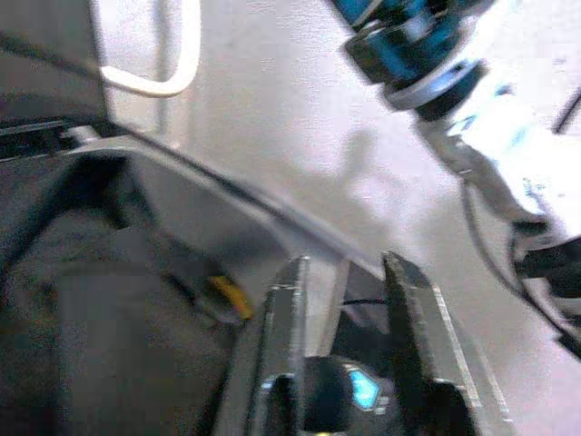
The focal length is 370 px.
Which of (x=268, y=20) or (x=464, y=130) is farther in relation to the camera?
(x=268, y=20)

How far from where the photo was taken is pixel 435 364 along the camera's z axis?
67mm

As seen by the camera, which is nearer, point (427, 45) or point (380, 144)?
point (427, 45)

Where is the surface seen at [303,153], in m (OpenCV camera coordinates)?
(0.019, -0.112, 0.656)

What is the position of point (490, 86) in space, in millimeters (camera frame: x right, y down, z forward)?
(115, -76, 213)

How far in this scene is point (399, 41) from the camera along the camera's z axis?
7.73 inches

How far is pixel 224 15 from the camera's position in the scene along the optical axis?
0.635m

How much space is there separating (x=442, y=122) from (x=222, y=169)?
17.0 centimetres

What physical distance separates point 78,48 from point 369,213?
1.518 feet

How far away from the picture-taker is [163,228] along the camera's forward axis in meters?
0.321

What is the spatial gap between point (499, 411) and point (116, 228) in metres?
0.300

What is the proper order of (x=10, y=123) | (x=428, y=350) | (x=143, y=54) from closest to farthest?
(x=428, y=350) < (x=10, y=123) < (x=143, y=54)

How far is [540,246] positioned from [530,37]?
339mm

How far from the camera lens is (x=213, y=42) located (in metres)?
0.661

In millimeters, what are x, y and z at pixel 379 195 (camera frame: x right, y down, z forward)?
(142, -35, 610)

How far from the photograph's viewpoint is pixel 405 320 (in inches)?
3.08

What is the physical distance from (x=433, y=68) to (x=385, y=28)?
34mm

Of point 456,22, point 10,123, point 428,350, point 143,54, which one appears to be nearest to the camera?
point 428,350

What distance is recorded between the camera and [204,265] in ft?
1.051

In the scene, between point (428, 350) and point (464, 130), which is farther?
point (464, 130)

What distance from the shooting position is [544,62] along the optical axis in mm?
444

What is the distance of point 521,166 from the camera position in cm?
21.9

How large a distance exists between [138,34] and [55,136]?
1.094ft
